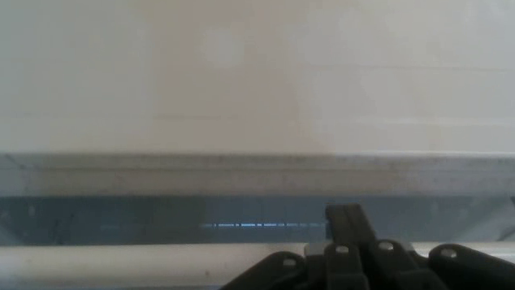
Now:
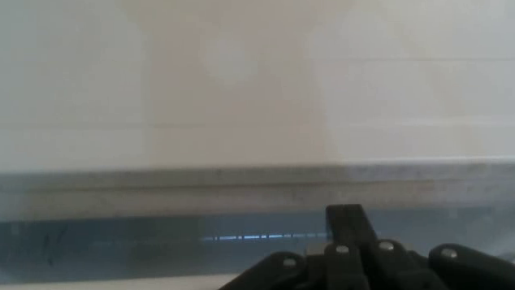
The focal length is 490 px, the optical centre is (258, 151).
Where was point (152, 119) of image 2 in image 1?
[165, 110]
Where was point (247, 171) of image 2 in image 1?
[244, 158]
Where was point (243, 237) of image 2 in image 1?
[240, 225]
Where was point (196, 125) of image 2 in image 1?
[203, 117]
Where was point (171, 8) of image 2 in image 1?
[184, 15]
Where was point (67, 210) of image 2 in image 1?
[89, 187]
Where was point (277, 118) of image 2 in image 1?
[272, 113]
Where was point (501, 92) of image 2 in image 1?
[466, 97]
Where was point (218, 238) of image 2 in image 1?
[217, 225]
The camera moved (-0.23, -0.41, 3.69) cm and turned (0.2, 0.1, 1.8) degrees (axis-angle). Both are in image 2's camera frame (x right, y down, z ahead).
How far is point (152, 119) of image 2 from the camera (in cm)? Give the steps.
In image 1: (165, 110)
Lens distortion: small
Without the rotation = (165, 110) rotated by (-0.2, -0.1, -1.8) degrees = (163, 115)
Parallax in x = 163 − 152 = 11 px
Pixels from centre = 163 − 258 = -95 px
Depth = (focal length × move right − pixels from centre × move ahead) / parallax = (490 × (-0.23) − (-95) × 3.69) / 11 = (-112.7 − (-350.55)) / 11 = 237.85 / 11 = 21.6 cm
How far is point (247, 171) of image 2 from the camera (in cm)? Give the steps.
In image 1: (244, 158)
Lens distortion: small
Without the rotation = (244, 158) rotated by (-0.2, -0.1, -1.8) degrees = (243, 160)
Parallax in y = 160 − 171 = -11 px
Pixels from centre = 160 − 151 = 9 px
Depth = (focal length × move down − pixels from centre × move ahead) / parallax = (490 × (-0.41) − 9 × 3.69) / (-11) = (-200.9 − 33.21) / (-11) = -234.11 / (-11) = 21.3 cm
